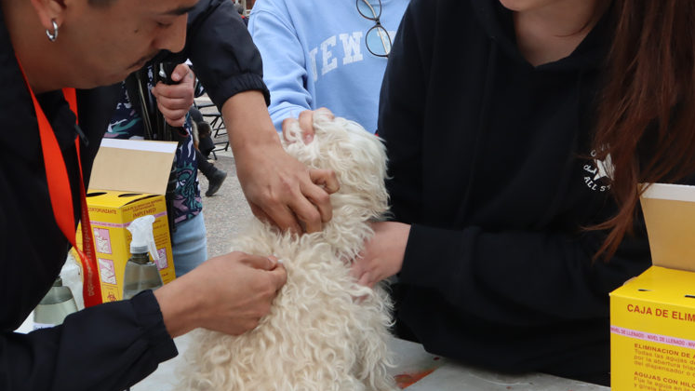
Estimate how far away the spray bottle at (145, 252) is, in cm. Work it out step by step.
Edges: (135, 219), (143, 291)
Physical span ≈ 18.0 cm
Span in the image = √((143 - 135)² + (291 - 219)²) = 72 px
Focal length ≈ 760 px
Distance = focal length × physical span / span in the image = 760 × 18.0 / 72 = 190.0 cm
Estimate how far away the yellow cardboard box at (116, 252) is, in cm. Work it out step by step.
Edges: (104, 191), (120, 299)
Physical span ≈ 30.6 cm
Span in the image = √((120 - 104)² + (299 - 191)²) = 109 px
Distance = focal length × physical span / span in the image = 760 × 30.6 / 109 = 213.4 cm
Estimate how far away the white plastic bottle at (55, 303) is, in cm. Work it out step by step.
Edges: (33, 328), (73, 294)
Physical span ≈ 12.0 cm
Span in the image = √((73 - 33)² + (328 - 294)²) = 52 px
Distance = focal length × physical span / span in the image = 760 × 12.0 / 52 = 175.4 cm
